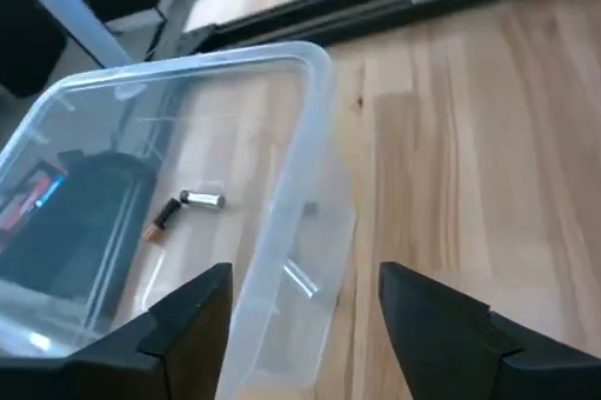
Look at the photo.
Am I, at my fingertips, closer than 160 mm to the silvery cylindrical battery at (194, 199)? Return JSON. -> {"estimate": false}
